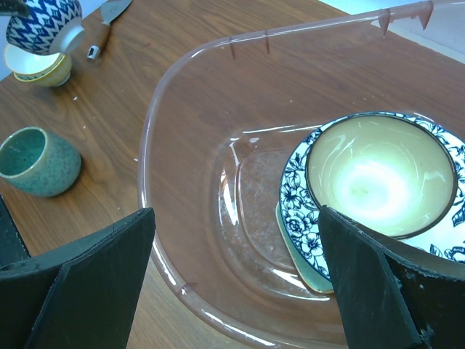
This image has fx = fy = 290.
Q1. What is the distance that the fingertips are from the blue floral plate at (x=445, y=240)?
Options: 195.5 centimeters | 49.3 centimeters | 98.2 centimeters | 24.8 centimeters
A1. 24.8 centimeters

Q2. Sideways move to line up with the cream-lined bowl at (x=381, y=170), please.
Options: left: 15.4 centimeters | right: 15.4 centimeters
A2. right: 15.4 centimeters

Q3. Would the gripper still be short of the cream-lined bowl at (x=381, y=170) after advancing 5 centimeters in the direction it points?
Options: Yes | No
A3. Yes

